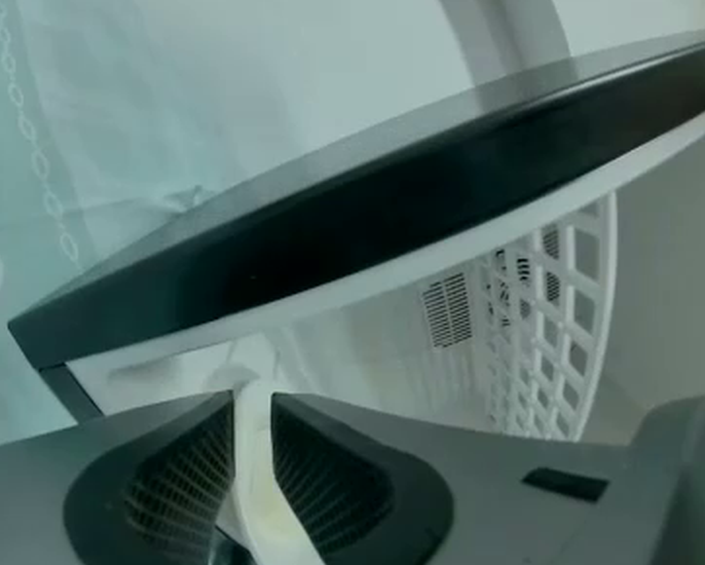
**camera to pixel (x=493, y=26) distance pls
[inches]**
21.0 inches

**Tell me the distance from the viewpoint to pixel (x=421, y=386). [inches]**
14.5 inches

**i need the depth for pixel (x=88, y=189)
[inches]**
5.2 inches

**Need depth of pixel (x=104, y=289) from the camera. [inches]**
2.3 inches

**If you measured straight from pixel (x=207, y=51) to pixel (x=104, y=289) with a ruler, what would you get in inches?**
25.3 inches

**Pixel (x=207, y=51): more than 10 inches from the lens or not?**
yes

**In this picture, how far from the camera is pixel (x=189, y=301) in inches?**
2.4 inches

